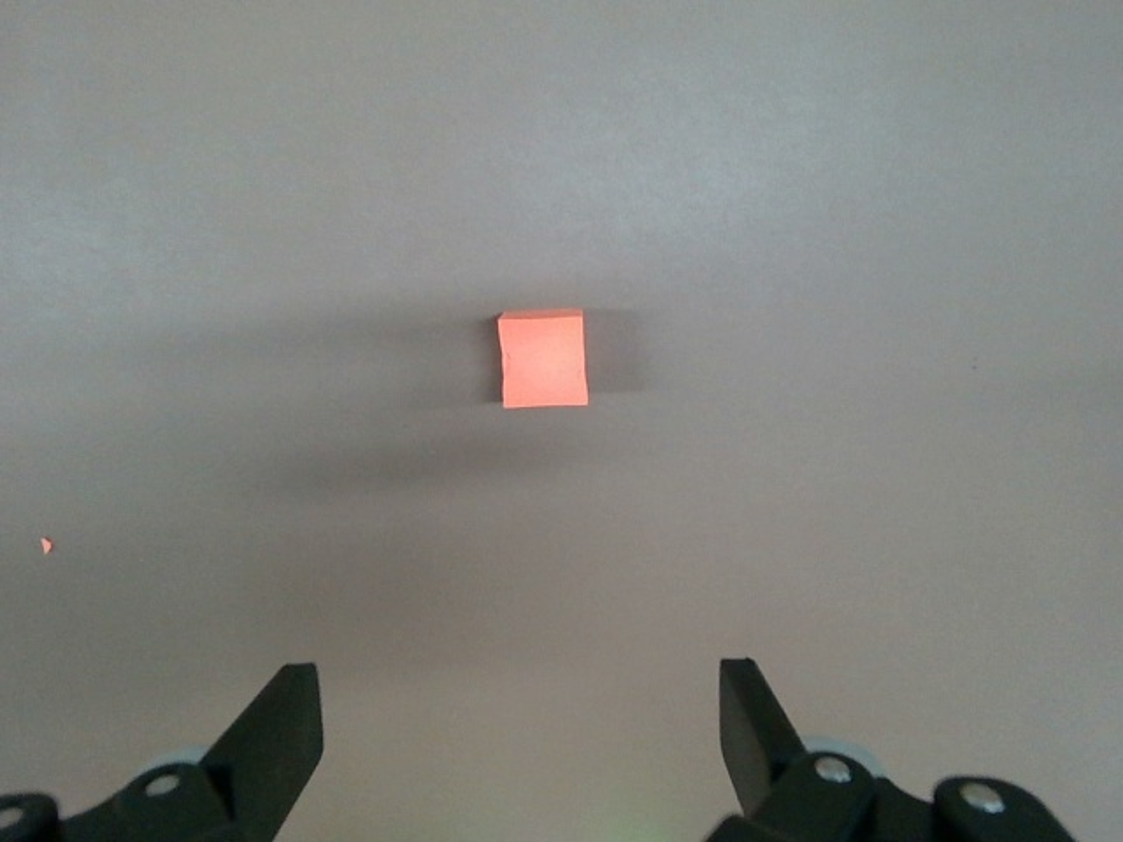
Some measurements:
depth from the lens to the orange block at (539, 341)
46.8 centimeters.
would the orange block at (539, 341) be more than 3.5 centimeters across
Yes.
